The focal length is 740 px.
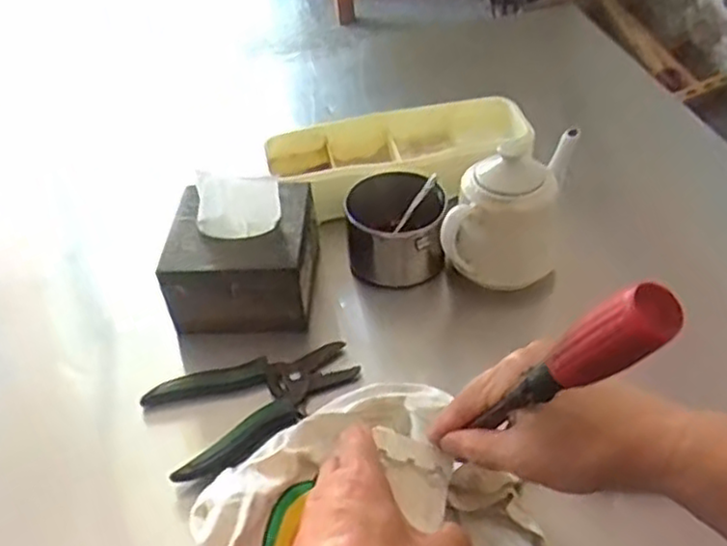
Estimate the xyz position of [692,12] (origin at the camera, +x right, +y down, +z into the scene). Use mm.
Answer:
(781, -619, 1757)

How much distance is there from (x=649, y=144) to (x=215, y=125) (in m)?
0.991

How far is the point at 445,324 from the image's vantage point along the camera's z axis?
0.710 m

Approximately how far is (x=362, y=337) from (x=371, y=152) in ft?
0.672

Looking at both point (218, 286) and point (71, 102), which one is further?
point (71, 102)

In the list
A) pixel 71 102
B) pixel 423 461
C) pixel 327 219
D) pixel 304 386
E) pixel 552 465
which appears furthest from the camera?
pixel 71 102

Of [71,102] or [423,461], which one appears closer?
[423,461]

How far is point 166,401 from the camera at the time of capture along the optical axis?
600 mm

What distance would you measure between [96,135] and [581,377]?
1620mm

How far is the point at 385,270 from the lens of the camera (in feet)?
2.188

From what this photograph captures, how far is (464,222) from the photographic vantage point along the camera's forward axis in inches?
24.67

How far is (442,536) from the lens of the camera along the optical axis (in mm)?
408

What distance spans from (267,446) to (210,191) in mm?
209

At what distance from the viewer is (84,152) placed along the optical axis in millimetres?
1688

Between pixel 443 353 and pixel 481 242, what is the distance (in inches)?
5.38

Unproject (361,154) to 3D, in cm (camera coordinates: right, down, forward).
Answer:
(-0.3, -12.6, 79.0)

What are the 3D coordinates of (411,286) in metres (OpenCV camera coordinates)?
(0.044, 0.012, 0.686)

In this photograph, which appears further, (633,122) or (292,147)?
(633,122)

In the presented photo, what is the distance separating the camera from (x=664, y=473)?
0.360 m

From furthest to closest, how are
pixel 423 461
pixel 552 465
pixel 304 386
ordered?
pixel 304 386 → pixel 423 461 → pixel 552 465

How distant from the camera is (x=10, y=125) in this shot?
6.149 feet

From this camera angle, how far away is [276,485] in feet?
1.595
